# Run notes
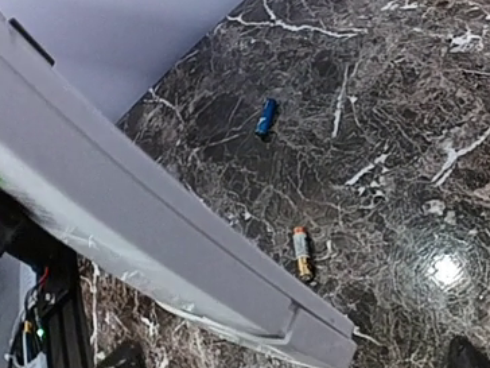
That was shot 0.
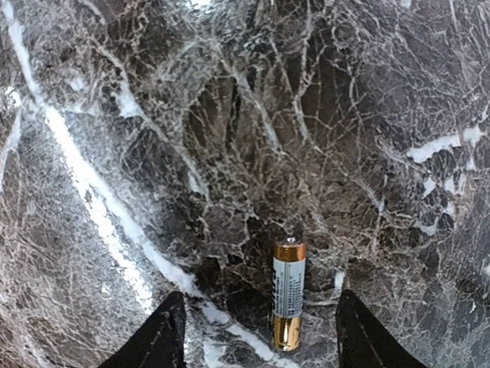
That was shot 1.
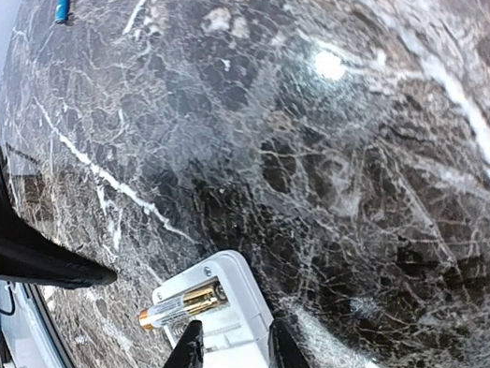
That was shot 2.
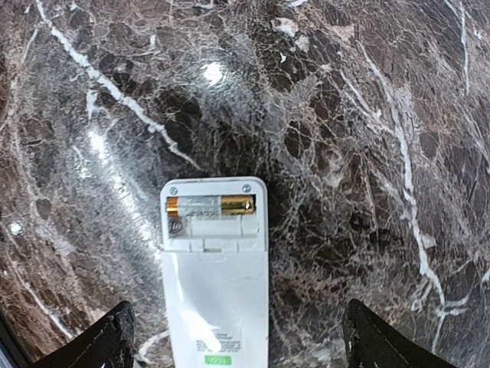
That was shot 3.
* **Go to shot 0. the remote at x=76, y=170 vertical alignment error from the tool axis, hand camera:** 53 millimeters up
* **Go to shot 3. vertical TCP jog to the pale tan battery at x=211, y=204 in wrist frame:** 24 millimeters up
